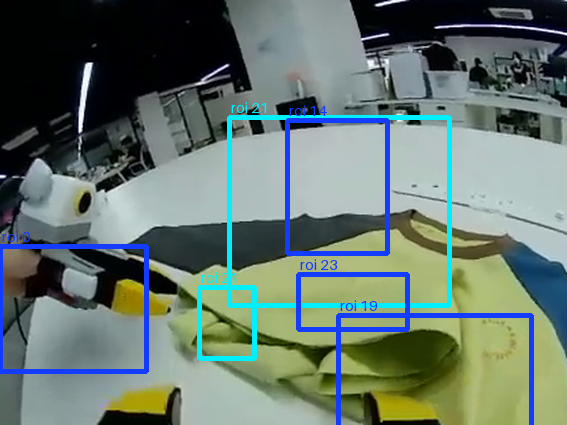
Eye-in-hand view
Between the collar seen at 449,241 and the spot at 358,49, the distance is 323.8 cm.
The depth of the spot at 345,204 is 40.3 cm.
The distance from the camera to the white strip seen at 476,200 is 32.4 cm.
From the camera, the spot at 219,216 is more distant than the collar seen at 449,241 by 23.0 cm.
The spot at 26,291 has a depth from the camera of 18.1 cm.
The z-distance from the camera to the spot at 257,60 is 292.5 cm.
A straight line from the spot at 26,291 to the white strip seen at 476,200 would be 53.0 cm long.
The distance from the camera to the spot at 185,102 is 571.4 cm.
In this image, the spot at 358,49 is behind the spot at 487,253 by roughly 257.3 cm.
